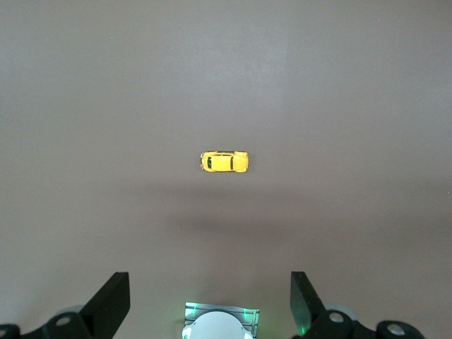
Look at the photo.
the car at x=214, y=160 span across (centimeters) ... 4.5
the car at x=214, y=160 tip-to-tip length (centimeters) ... 10.6
depth of the car at x=214, y=160 (centimeters) ... 60.6
